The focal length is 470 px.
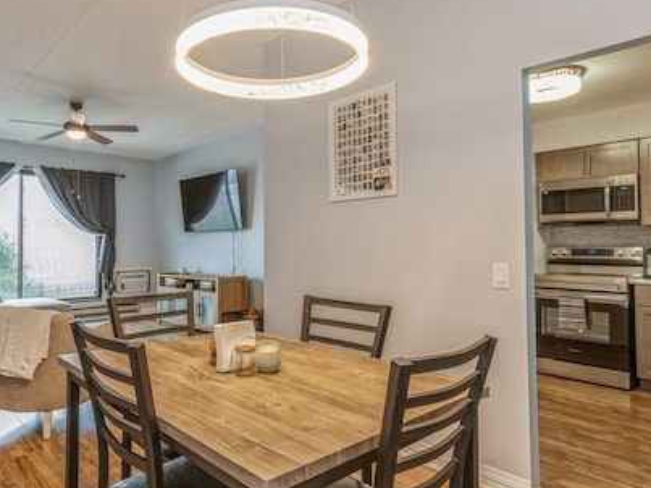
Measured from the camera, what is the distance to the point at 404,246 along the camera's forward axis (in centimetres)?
261

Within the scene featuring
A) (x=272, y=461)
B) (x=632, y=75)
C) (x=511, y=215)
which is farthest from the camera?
(x=632, y=75)

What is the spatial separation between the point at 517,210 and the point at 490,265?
0.28 m

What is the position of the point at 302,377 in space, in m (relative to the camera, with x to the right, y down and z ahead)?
(-0.08, 0.45, 1.60)

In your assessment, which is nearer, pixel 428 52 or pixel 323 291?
pixel 428 52

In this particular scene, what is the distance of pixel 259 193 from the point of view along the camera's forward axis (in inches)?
221

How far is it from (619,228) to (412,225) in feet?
10.3

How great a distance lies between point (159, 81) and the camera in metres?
3.87

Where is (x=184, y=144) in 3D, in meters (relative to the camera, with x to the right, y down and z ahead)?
(-1.97, -1.39, 6.24)

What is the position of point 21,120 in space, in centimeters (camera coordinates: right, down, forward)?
(-338, -138, 472)

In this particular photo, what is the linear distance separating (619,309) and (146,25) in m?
4.20

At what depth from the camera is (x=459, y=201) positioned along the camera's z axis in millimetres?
2415

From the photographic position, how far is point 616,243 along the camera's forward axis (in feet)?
15.8

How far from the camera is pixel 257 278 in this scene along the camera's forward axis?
564 cm

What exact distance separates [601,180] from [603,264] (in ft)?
2.62

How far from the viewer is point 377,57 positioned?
273 cm

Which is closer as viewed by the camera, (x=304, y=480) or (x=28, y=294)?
(x=304, y=480)

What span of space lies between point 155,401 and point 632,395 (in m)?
3.99

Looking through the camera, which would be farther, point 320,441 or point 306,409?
point 306,409

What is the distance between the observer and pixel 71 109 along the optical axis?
174 inches

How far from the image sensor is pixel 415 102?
8.39 ft

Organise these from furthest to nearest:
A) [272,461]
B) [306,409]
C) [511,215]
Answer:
[511,215]
[306,409]
[272,461]

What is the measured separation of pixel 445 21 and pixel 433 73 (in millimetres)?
255
